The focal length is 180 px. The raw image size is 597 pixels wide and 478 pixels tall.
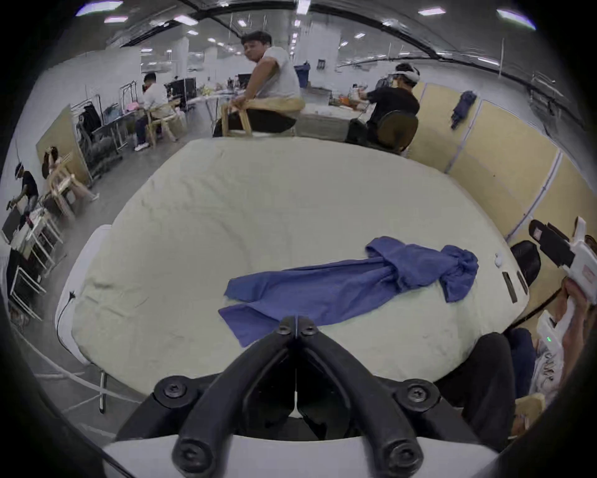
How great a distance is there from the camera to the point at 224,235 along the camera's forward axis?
0.403 m

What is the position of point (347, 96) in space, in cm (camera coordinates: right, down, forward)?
(176.9, -526.4, 490.9)

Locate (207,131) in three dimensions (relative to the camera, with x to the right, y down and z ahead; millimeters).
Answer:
(-1556, -1860, 2404)

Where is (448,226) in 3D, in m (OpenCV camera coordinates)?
(0.613, -0.055, 0.554)

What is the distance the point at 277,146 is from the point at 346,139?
139.0 cm

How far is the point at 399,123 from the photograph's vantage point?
1.128 metres

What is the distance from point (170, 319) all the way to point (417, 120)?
1.915 metres

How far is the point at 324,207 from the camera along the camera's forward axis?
0.511 m

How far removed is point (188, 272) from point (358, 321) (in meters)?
0.361

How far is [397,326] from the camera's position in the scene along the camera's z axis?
30.0 cm

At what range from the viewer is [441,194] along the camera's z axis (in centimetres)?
74.4

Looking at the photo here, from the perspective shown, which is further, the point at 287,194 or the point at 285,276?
the point at 287,194

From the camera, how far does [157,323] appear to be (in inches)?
9.63

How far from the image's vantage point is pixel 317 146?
853mm

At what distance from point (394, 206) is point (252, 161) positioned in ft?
1.894

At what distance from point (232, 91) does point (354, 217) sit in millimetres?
1483

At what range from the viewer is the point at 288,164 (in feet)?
2.210

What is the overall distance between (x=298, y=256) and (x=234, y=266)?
0.140 m

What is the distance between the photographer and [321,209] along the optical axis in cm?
50.5

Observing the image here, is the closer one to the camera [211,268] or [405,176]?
[211,268]

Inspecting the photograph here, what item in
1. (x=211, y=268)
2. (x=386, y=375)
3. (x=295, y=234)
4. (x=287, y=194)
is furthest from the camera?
(x=287, y=194)

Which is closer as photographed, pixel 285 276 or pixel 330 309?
pixel 330 309

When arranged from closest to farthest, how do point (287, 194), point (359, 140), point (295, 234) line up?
1. point (295, 234)
2. point (287, 194)
3. point (359, 140)
